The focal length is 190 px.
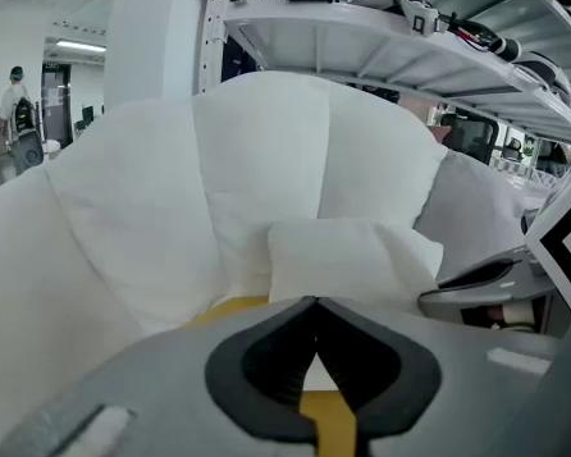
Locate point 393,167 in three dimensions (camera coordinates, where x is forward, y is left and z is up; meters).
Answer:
(0.259, -0.166, 0.093)

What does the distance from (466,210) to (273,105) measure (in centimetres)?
34.2

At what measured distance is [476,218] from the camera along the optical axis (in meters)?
0.20

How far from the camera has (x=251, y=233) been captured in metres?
0.27

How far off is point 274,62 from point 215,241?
881 mm

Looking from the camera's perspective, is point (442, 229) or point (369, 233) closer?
point (369, 233)

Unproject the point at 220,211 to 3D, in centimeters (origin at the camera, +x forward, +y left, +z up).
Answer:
(27.1, 9.2, 2.3)

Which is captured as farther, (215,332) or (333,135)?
(333,135)

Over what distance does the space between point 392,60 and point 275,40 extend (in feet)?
1.41

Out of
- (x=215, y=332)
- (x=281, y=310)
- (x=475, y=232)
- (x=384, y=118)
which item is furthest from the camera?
(x=384, y=118)

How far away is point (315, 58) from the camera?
0.59m

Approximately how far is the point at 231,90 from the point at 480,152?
1.62 meters

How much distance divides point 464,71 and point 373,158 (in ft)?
2.03

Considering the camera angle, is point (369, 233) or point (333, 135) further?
point (333, 135)

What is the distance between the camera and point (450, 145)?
3.521ft

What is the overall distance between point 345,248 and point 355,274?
0.03 m

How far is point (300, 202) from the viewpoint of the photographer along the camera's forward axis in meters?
0.28

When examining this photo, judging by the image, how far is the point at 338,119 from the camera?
27.9 cm

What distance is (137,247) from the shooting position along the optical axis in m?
0.21

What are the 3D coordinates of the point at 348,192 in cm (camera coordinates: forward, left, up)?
(27.2, -9.4, 5.3)

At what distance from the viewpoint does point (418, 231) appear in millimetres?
259

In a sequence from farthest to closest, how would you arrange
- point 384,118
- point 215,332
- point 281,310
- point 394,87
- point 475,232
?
point 394,87 → point 384,118 → point 475,232 → point 281,310 → point 215,332

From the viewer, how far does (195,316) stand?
246 millimetres
